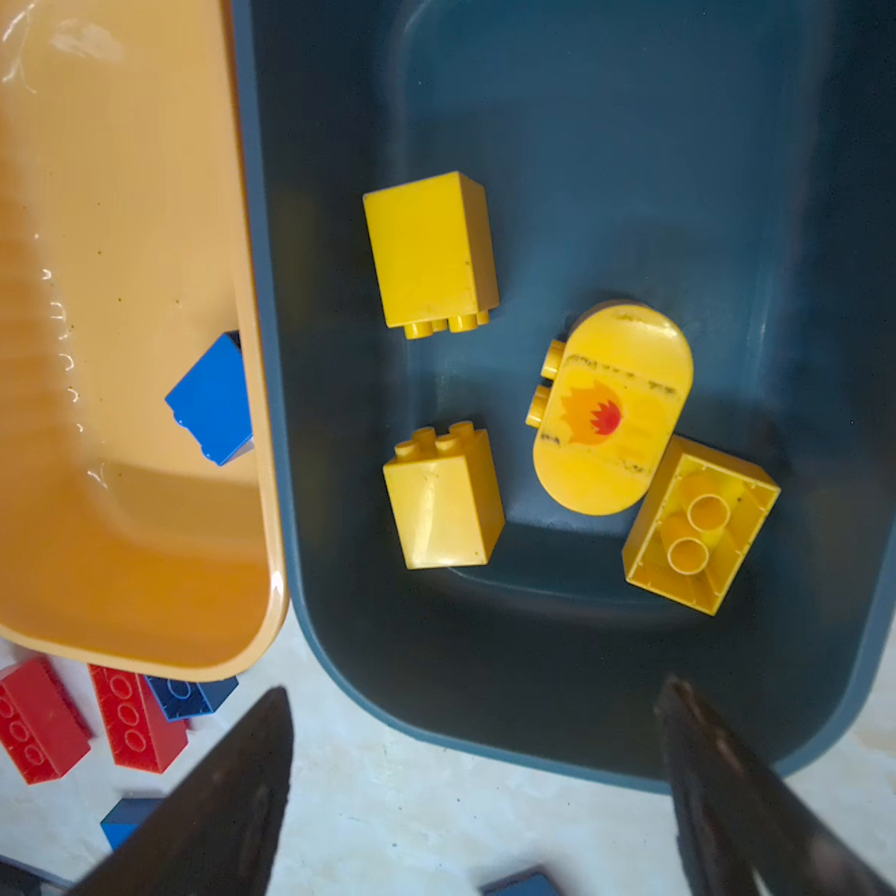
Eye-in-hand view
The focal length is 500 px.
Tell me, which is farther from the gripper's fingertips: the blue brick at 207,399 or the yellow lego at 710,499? the blue brick
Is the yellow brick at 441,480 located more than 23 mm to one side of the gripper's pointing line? no
